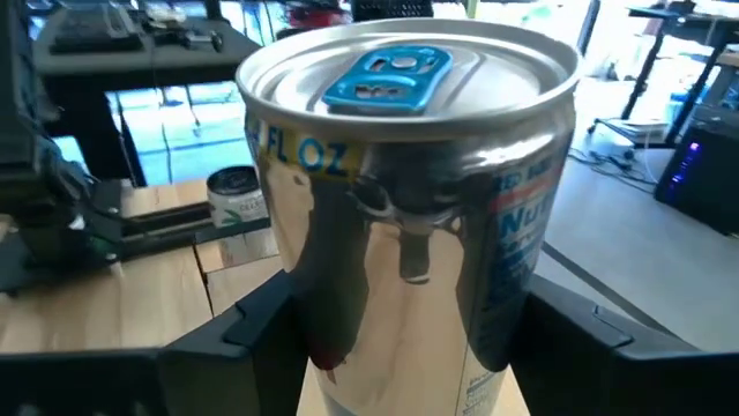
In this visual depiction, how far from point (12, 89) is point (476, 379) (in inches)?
20.14

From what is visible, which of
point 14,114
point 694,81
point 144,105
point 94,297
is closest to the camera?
point 14,114

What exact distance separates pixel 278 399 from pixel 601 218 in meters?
2.468

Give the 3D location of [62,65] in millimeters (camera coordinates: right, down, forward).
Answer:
(-573, -259, 675)

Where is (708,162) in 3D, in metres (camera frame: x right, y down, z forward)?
(1.899, -0.258, 2.124)

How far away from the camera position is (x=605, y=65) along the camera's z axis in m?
3.795

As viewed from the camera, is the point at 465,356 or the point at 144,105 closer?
the point at 465,356

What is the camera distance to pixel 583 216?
217.2 centimetres

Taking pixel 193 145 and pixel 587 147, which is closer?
pixel 193 145

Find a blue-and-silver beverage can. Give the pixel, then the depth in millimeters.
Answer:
[403,198], 54 millimeters

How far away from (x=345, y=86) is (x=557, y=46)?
3.9 centimetres

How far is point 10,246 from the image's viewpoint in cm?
44.1

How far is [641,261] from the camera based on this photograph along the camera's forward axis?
184.1 cm

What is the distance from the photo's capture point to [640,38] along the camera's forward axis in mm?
3478

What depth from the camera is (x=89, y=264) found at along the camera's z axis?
0.435 meters

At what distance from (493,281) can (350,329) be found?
0.090 ft

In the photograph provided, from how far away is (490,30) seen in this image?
0.270ft

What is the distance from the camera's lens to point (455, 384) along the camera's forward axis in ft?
0.249
